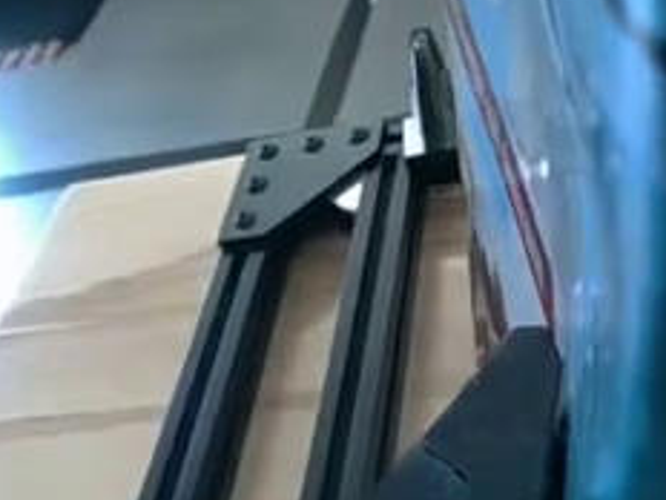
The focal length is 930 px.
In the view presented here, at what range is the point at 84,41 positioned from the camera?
280.6cm

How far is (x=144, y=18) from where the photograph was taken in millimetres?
2759

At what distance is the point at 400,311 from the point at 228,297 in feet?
0.232

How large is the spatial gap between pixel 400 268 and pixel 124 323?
0.405 feet

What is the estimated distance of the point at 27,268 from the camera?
463mm

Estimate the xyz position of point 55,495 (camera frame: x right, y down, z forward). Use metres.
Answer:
(-0.096, 0.086, 0.352)

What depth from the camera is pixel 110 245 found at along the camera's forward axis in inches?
17.80

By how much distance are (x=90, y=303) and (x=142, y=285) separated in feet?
0.077

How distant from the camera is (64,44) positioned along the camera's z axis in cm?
283.8

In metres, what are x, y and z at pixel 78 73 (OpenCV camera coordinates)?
(-0.685, -0.489, 2.672)

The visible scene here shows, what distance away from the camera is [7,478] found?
36.7 centimetres

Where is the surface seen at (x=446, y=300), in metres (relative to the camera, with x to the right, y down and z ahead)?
(0.043, 0.018, 0.345)

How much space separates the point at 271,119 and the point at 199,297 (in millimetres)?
1794

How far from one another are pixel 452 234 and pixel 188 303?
0.114m

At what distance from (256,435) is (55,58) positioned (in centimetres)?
263.2

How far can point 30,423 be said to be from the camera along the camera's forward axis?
0.384 metres

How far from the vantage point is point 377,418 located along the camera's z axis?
308 millimetres

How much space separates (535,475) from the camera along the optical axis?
2.73 inches
